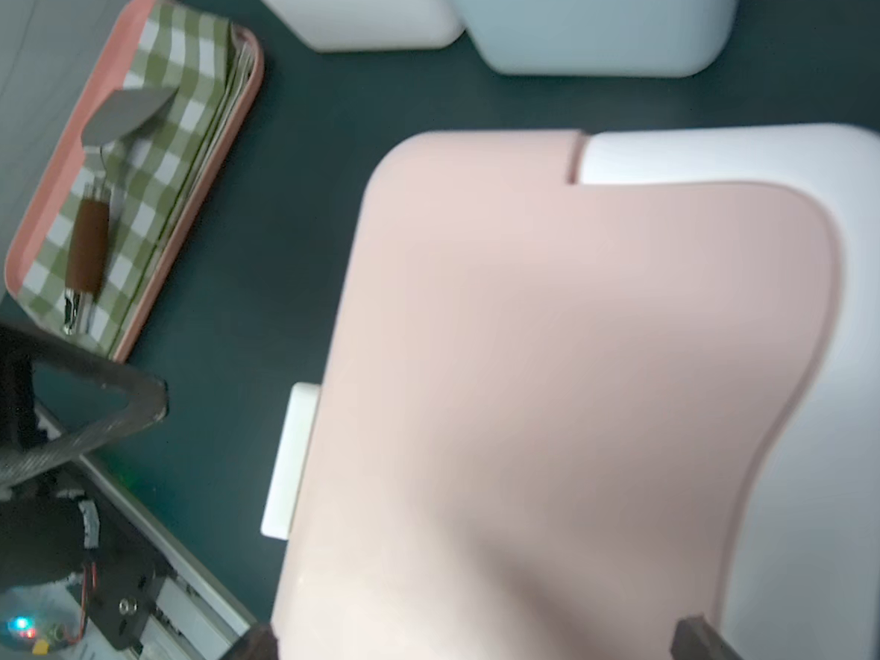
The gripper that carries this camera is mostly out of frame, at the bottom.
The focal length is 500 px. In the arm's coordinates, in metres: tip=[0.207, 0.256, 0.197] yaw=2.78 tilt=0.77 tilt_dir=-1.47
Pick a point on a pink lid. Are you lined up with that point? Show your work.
Pink lid: pixel (549, 394)
Where the gripper would land if it went straight down: (526, 609)
Gap right in the image ≈ 0.008 m
Gap up in the image ≈ 0.052 m
Image right, in the arm's axes = (cos(yaw), sin(yaw)) = (cos(2.78), sin(2.78)) = (-0.935, 0.354)
Image up, in the arm's axes = (-sin(yaw), cos(yaw)) = (-0.354, -0.935)
Move = gap right * image right + gap up * image up = 0.008 * (-0.935, 0.354) + 0.052 * (-0.354, -0.935) = (-0.026, -0.046) m
Goal = tip + move = (0.207, 0.256) + (-0.026, -0.046) = (0.181, 0.210) m
Length of the move = sqrt((-0.026)^2 + (-0.046)^2) = 0.053 m
Lined up (within 0.02 m)? 0.053 >= 0.02, so no
